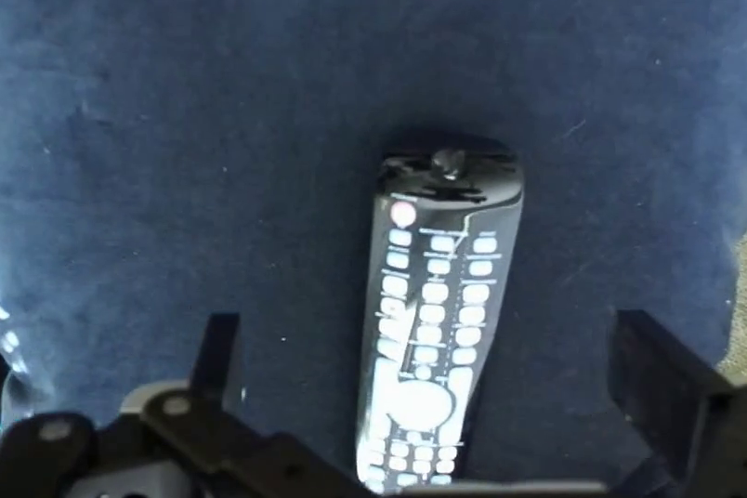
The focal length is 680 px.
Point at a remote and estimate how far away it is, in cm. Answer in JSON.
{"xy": [435, 326], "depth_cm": 24.8}
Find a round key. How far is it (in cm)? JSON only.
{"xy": [422, 405], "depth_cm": 27.0}
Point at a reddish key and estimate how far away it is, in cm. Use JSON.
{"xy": [402, 214], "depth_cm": 22.9}
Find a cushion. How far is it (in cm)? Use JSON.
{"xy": [221, 113], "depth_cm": 24.6}
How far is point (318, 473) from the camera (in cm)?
9.0
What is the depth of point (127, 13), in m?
0.236
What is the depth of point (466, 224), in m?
0.227
